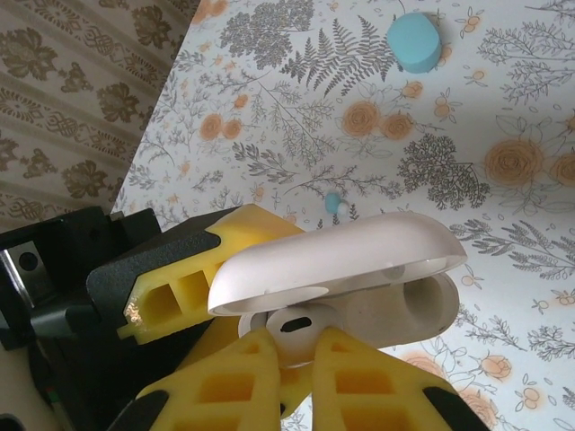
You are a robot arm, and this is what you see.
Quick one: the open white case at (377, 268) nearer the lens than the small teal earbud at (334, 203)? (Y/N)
Y
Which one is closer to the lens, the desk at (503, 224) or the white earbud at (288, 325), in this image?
That's the white earbud.
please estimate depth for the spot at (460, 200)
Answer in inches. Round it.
Roughly 12 in from the viewpoint.
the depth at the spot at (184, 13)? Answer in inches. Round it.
I'd say 25 in.
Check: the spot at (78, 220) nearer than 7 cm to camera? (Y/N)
N
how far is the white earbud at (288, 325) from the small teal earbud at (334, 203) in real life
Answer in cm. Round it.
Just about 27 cm.
